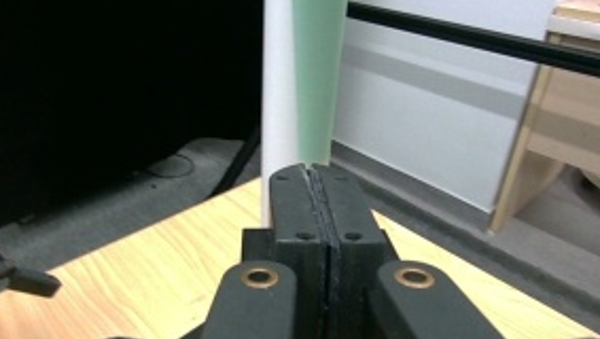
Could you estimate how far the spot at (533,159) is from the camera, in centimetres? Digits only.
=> 157.1
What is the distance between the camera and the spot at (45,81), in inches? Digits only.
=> 53.7
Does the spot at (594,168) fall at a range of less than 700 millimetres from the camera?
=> No
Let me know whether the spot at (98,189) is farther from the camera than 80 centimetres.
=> Yes
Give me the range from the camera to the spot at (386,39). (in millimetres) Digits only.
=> 1639
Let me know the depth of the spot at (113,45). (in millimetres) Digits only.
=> 1478
